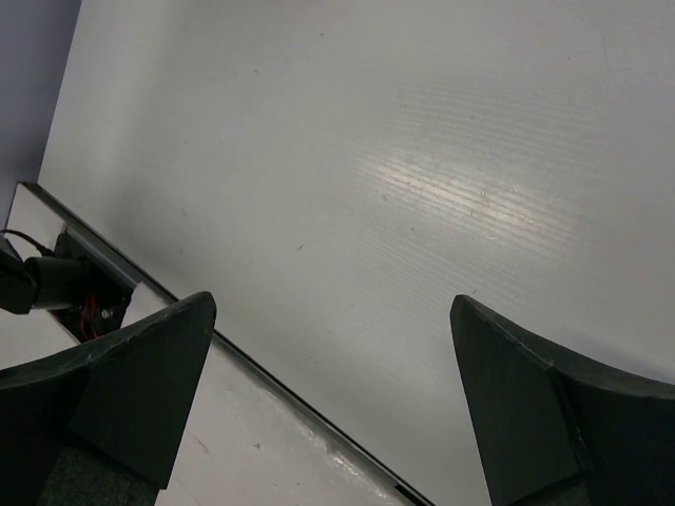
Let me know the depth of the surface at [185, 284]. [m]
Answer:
0.420 m
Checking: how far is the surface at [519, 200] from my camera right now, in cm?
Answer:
24.6 cm
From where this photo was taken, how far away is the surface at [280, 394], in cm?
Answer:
33.5 cm
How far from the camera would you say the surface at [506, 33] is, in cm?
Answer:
25.8 cm
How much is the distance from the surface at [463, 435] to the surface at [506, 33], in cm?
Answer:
25.2 cm
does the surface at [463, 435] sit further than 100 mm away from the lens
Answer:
yes
